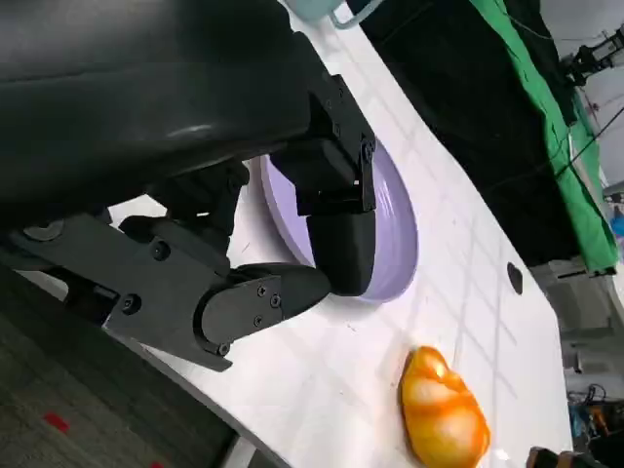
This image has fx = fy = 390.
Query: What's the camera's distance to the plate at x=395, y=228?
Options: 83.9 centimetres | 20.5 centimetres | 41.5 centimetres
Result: 41.5 centimetres
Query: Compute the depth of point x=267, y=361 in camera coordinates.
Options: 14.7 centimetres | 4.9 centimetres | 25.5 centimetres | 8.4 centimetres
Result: 25.5 centimetres
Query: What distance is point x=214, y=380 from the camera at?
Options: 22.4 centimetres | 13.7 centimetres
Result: 22.4 centimetres
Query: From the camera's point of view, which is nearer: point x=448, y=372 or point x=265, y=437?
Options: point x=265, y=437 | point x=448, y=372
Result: point x=265, y=437
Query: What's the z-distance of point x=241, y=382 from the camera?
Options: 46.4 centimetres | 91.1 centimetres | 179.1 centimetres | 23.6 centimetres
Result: 23.6 centimetres
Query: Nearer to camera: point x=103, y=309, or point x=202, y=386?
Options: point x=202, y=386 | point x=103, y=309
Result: point x=103, y=309
